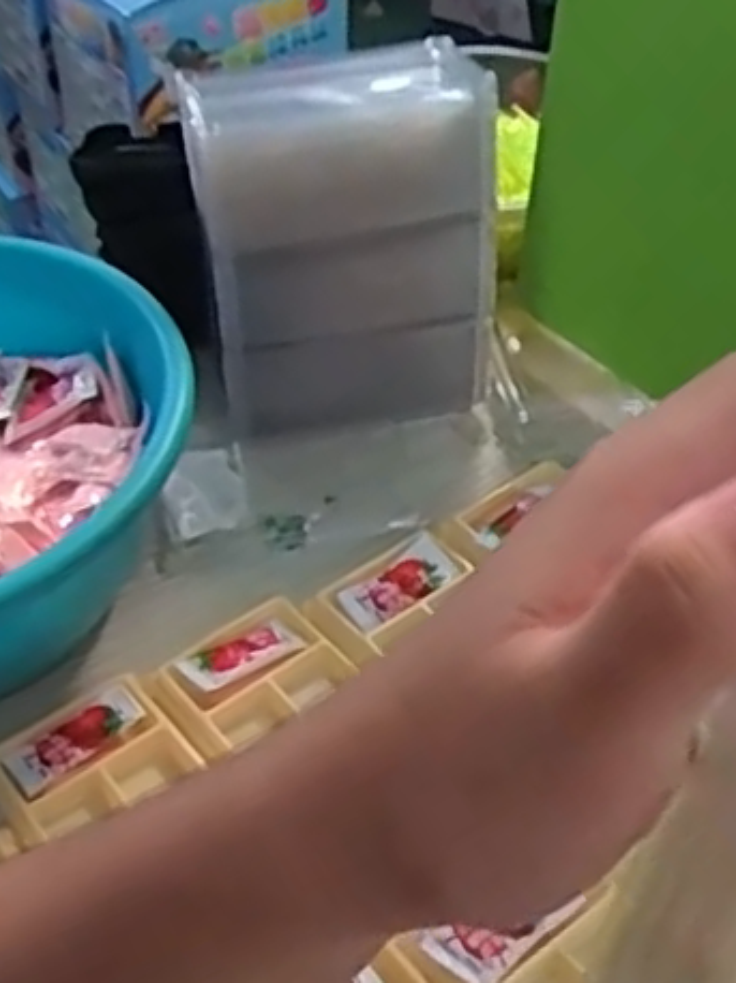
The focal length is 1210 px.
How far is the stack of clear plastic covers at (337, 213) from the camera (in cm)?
61.7
